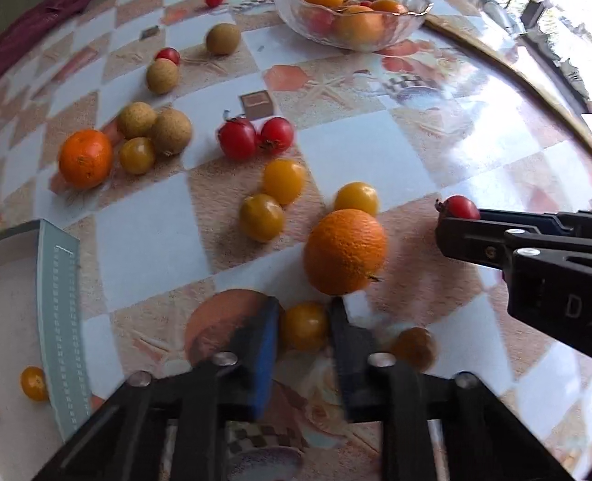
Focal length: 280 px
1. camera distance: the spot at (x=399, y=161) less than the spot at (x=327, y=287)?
No
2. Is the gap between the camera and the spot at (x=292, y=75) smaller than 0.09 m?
No
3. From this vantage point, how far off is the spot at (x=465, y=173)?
0.151 m
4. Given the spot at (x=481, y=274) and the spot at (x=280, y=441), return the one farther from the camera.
The spot at (x=481, y=274)
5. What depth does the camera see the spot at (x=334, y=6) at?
0.172 m
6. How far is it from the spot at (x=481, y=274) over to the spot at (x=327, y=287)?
0.093 m
